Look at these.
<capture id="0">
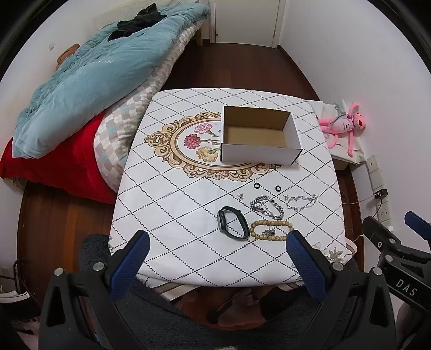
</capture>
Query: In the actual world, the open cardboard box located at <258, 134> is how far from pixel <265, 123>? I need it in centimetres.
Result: roughly 3.7 centimeters
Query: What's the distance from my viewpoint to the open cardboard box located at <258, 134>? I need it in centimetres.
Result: roughly 41.1 centimeters
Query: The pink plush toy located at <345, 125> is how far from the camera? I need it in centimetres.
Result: roughly 66.6 centimeters
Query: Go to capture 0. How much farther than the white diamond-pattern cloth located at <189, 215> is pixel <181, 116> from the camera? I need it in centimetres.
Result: roughly 11.0 centimeters
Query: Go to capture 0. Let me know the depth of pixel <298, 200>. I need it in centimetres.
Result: roughly 34.2 centimeters
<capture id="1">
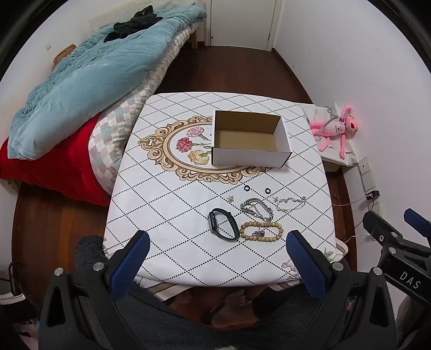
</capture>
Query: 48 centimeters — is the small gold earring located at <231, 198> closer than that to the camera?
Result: yep
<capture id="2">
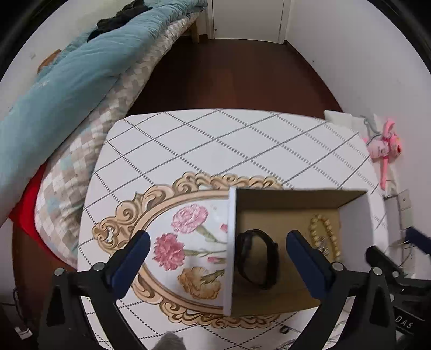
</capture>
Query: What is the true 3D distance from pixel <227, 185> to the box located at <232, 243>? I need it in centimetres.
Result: roughly 10.6 centimeters
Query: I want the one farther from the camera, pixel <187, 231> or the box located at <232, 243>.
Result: pixel <187, 231>
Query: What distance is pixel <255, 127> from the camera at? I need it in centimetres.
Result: roughly 26.3 centimeters
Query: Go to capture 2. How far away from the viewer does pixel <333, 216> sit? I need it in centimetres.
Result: roughly 19.7 centimeters
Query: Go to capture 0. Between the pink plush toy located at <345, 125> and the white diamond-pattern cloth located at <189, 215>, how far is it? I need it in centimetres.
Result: roughly 91.6 centimeters
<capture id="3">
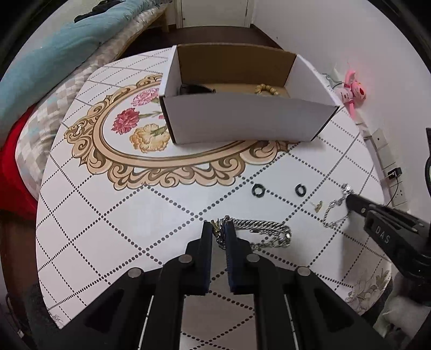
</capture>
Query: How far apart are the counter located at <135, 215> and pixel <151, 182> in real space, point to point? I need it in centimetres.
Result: roughly 3.8 centimeters
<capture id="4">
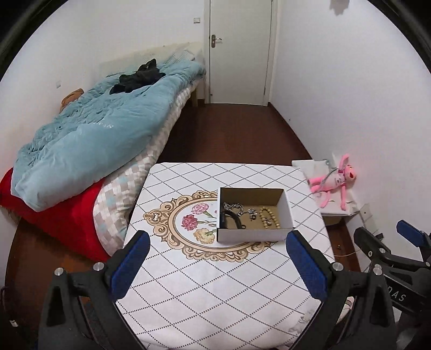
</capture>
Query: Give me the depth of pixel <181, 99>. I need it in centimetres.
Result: roughly 113.5 centimeters
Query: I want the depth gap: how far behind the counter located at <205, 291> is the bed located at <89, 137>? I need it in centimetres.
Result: roughly 11.0 centimeters
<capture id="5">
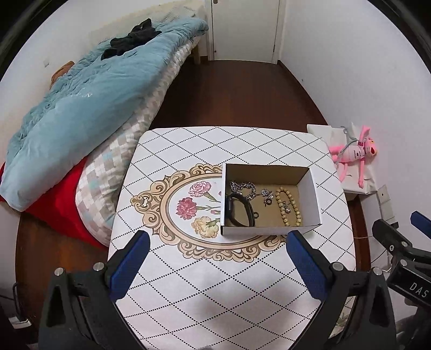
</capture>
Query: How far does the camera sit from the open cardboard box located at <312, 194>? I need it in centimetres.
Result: roughly 27.6 centimeters
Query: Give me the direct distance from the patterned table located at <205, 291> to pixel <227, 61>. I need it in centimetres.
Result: roughly 229.5 centimeters
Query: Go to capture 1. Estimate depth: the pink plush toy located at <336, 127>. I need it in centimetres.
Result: roughly 70.8 centimeters
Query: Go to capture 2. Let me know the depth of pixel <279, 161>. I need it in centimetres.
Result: roughly 23.6 centimeters
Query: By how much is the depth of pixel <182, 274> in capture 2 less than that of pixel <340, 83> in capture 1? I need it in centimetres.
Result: 51.2 centimeters
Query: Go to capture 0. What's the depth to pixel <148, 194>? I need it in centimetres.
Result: roughly 34.8 centimeters
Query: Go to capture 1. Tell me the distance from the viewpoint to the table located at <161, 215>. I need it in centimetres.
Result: roughly 33.7 centimeters
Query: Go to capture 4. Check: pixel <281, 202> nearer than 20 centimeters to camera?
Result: nope
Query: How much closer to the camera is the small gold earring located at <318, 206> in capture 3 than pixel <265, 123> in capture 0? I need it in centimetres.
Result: 25.0 centimeters
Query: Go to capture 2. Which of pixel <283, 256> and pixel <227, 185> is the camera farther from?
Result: pixel <227, 185>
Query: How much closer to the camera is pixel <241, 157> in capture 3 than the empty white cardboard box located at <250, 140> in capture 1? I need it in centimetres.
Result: 25.0 centimeters
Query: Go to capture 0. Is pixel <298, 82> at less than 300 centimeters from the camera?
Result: yep
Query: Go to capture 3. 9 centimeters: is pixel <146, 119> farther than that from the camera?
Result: yep
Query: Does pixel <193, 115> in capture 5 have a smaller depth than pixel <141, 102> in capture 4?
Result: nope
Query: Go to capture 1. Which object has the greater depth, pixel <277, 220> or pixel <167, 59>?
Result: pixel <167, 59>
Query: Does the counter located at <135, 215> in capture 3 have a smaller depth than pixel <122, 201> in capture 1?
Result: yep
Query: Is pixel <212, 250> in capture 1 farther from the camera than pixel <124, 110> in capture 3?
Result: yep
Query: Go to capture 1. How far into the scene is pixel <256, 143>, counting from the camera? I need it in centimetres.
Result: roughly 42.2 centimeters
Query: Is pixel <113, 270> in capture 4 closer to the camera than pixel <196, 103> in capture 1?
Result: yep
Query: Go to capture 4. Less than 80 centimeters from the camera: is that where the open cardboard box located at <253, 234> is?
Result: yep
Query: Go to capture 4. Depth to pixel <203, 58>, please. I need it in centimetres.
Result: roughly 164.4 centimeters
